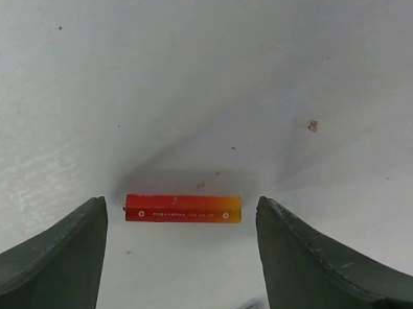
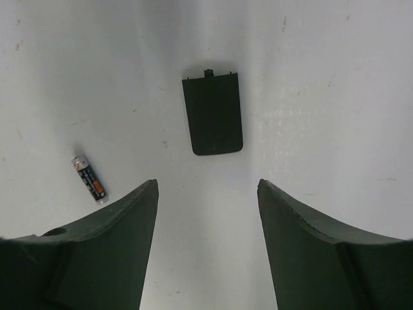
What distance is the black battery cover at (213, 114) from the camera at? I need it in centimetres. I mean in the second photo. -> 17.9 cm
